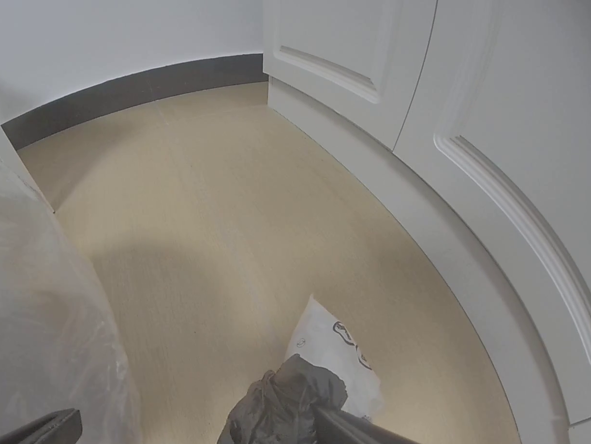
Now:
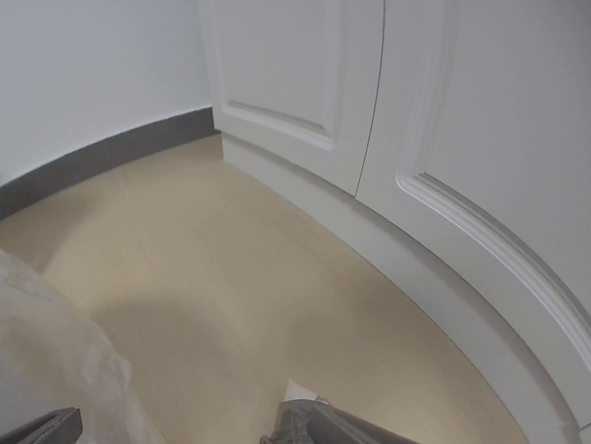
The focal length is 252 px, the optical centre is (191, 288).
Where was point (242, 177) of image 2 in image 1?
[283, 124]
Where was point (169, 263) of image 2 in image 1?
[203, 188]
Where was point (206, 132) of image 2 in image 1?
[253, 78]
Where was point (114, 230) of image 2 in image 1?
[151, 154]
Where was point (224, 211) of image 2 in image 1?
[261, 150]
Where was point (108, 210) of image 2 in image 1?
[146, 137]
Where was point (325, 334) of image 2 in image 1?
[344, 272]
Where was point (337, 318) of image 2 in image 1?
[358, 260]
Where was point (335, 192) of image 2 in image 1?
[373, 146]
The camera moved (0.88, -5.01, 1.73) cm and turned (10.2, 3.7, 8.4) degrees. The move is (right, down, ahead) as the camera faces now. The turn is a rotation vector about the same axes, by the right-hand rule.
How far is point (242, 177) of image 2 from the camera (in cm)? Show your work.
Same point in image 1: (283, 124)
Lens distortion: too large to triangulate
Estimated depth ≈ 54.1 cm
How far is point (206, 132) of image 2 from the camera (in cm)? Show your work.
Same point in image 1: (253, 78)
Lens distortion: too large to triangulate
Estimated depth ≈ 73.5 cm
